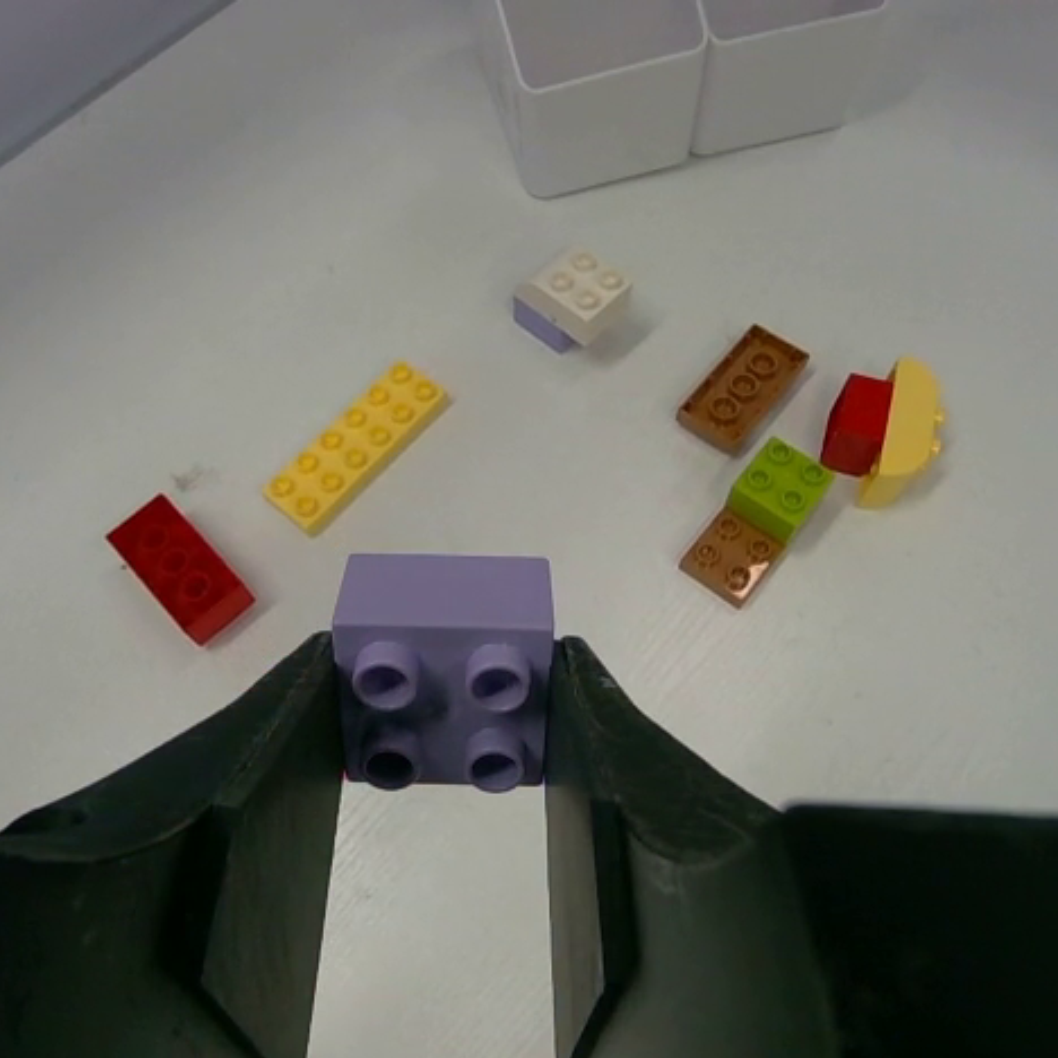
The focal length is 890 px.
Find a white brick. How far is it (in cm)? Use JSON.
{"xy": [575, 297], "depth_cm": 40.5}
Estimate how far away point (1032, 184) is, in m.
0.463
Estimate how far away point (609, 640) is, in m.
0.375
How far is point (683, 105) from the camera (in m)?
0.445
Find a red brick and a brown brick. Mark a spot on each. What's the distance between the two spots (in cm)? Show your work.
Red brick: pixel (179, 568), depth ≈ 38.0 cm
Brown brick: pixel (744, 385), depth ≈ 41.7 cm
Gap across the image ≈ 26.9 cm
Depth gap = 41.7 - 38.0 = 3.7 cm
Distance = √(gap across the image² + depth gap²) = √(26.9² + 3.7²) = 27.2 cm
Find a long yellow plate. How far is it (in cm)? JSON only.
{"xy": [356, 444], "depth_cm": 41.4}
